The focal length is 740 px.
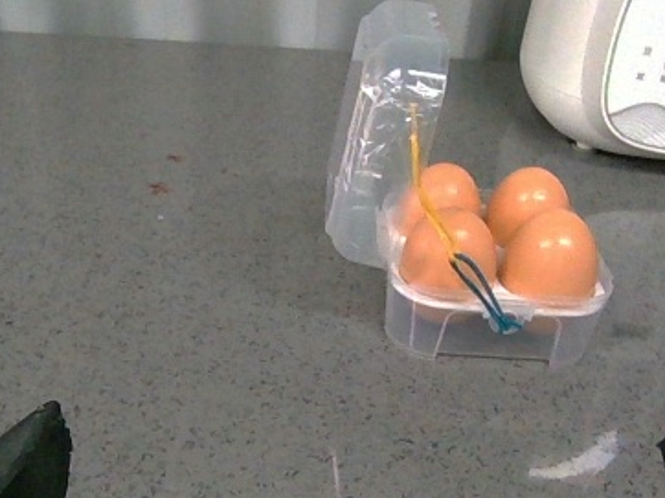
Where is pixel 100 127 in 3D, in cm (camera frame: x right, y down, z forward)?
(-17.3, -9.0, 54.1)

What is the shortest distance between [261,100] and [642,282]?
1.130 feet

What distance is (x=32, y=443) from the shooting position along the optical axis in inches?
3.37

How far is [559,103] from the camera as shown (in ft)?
1.786

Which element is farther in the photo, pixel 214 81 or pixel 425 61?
pixel 214 81

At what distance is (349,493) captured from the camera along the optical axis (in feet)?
0.853

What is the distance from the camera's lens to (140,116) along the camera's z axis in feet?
1.869

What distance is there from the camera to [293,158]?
0.516m

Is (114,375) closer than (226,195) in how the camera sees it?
Yes

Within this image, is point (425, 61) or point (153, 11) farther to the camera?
point (153, 11)

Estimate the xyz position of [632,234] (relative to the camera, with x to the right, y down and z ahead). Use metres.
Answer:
(0.181, -0.009, 0.451)

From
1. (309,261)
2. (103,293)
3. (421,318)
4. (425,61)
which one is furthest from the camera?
(309,261)

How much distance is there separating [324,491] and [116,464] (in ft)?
0.252

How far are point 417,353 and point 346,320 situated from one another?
39mm

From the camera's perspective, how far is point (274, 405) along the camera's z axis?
0.297m

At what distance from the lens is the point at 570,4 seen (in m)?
0.518

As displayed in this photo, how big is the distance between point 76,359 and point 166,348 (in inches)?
1.53

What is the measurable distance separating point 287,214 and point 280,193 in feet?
0.087

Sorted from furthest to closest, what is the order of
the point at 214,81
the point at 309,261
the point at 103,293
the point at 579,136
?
1. the point at 214,81
2. the point at 579,136
3. the point at 309,261
4. the point at 103,293

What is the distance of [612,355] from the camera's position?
1.126ft

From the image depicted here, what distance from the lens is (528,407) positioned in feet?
1.010

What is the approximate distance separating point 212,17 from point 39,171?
342 mm

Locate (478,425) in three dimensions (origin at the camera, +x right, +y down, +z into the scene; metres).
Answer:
(0.059, 0.071, 0.295)
